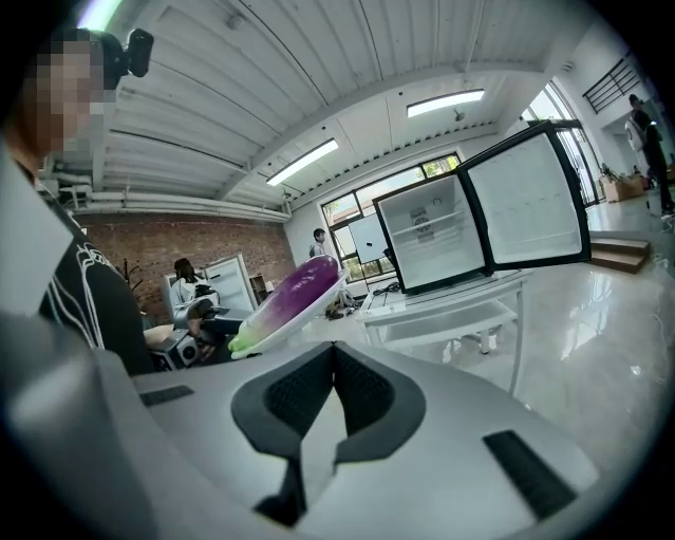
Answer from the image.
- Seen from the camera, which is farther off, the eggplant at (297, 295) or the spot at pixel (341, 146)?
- The spot at pixel (341, 146) is more distant.
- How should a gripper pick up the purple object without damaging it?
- Grip it gently around the middle so its skin isn't bruised.
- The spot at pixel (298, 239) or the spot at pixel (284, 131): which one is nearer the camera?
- The spot at pixel (284, 131), I think.
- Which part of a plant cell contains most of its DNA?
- The nucleus
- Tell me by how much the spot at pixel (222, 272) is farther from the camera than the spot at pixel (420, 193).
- Approximately 0.81 m.
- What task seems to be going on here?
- Probably putting an eggplant in a small fridge
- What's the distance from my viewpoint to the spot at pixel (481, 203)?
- 0.42 m from the camera.
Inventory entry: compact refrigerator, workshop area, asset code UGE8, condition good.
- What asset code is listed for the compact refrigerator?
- The asset code listed is UGE8.
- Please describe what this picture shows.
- A gripper's jaws are in front of an eggplant on a white dish, with an open small fridge on a white table and several people around a bright room.
